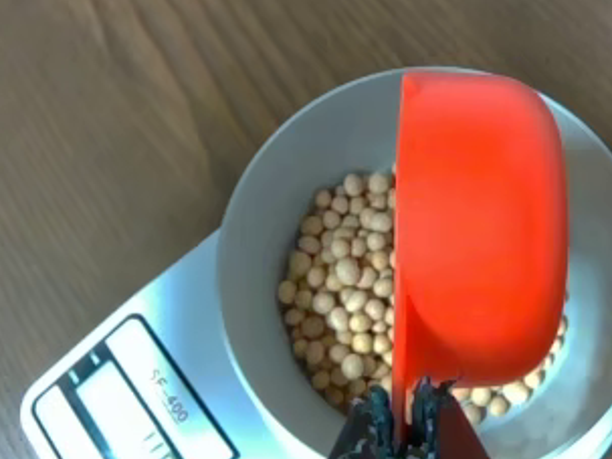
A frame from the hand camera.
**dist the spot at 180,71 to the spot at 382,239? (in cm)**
It comes to 15.1 centimetres.

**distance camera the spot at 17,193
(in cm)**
Depth: 30.9 centimetres.

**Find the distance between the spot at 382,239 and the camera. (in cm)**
I'd estimate 21.2 centimetres.

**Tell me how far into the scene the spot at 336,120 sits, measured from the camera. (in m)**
Somewhere near 0.204 metres.

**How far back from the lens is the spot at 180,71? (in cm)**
About 31.2 centimetres.

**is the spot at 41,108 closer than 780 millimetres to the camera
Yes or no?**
Yes.

